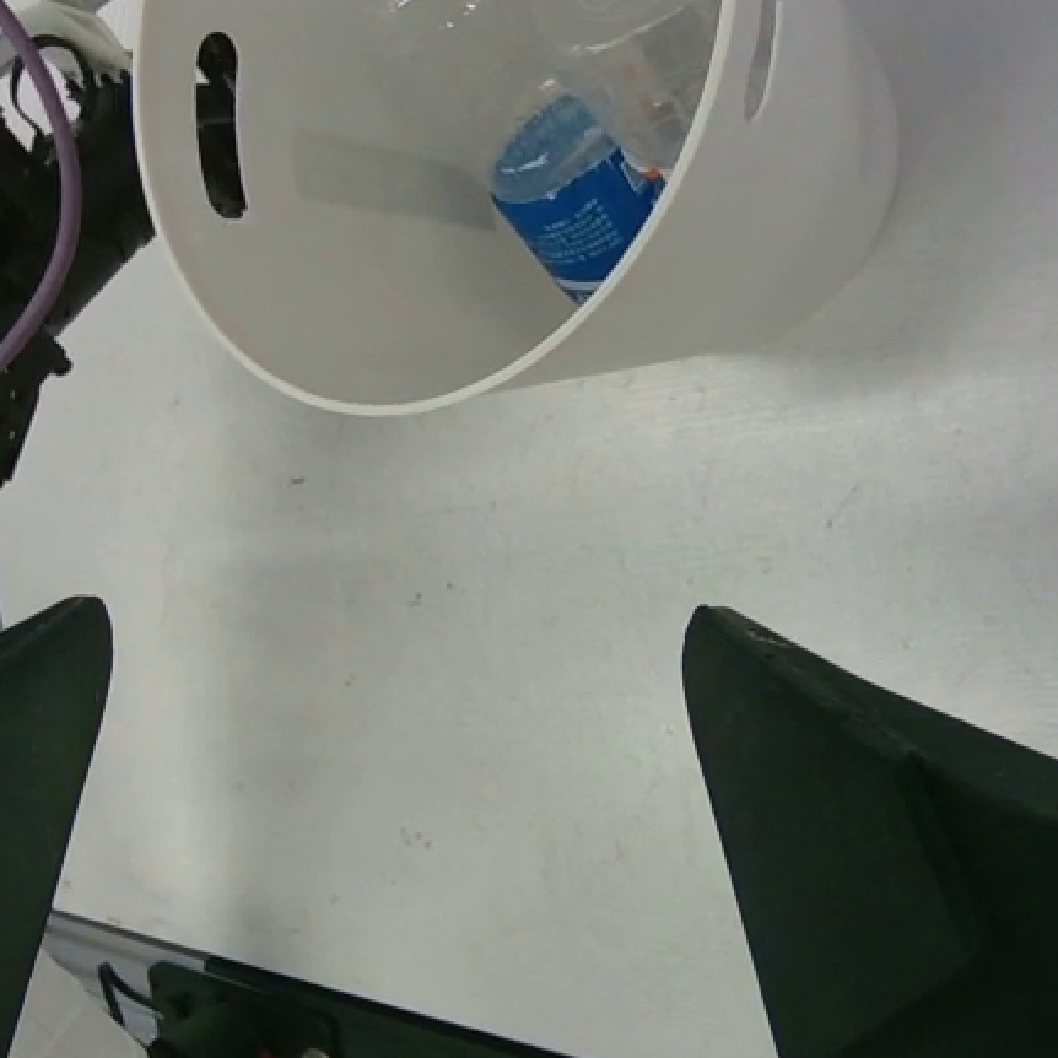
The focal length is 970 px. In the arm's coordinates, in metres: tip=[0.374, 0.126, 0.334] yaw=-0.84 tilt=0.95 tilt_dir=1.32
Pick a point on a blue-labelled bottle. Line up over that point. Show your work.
Blue-labelled bottle: at (573, 187)
Going straight down, the gripper lands at: (876, 466)
Gap right in the picture ≈ -0.087 m
Gap up in the picture ≈ 0.106 m
Picture right, in the arm's axes = (cos(yaw), sin(yaw)) = (cos(-0.84), sin(-0.84)) = (0.667, -0.745)
Picture up, in the arm's axes = (-sin(yaw), cos(yaw)) = (0.745, 0.667)
Move = gap right · picture right + gap up · picture up = -0.087 · (0.667, -0.745) + 0.106 · (0.745, 0.667) = (0.021, 0.136) m
New position = tip + move = (0.374, 0.126) + (0.021, 0.136) = (0.395, 0.262) m
Length of the move = √(0.021² + 0.136²) = 0.138 m
Lined up before the move (within 0.02 m)? 0.138 ≥ 0.02, so no
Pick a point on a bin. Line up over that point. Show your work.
Bin: at (369, 283)
Going straight down, the gripper lands at: (876, 466)
Gap right in the picture ≈ -0.144 m
Gap up in the picture ≈ 0.070 m
Picture right, in the arm's axes = (cos(yaw), sin(yaw)) = (cos(-0.84), sin(-0.84)) = (0.667, -0.745)
Picture up, in the arm's axes = (-sin(yaw), cos(yaw)) = (0.745, 0.667)
Move = gap right · picture right + gap up · picture up = -0.144 · (0.667, -0.745) + 0.070 · (0.745, 0.667) = (-0.044, 0.154) m
New position = tip + move = (0.374, 0.126) + (-0.044, 0.154) = (0.330, 0.280) m
Length of the move = √((-0.044)² + 0.154²) = 0.160 m
Lined up before the move (within 0.02 m)? 0.160 ≥ 0.02, so no
